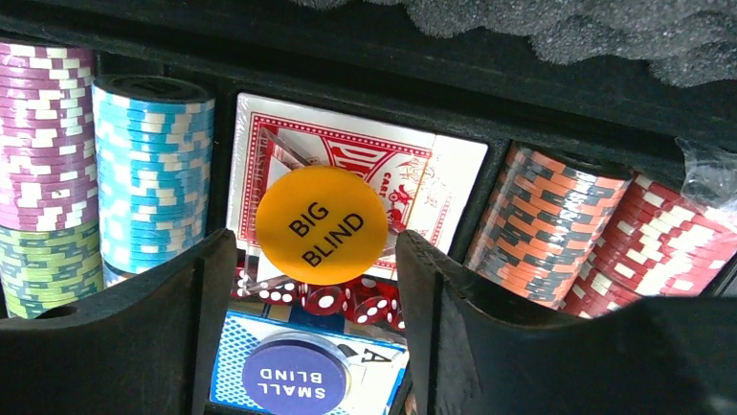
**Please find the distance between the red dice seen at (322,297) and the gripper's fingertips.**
around 1.6 inches

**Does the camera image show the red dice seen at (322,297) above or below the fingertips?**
below

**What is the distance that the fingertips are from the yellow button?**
around 0.2 inches

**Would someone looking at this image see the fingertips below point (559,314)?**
no

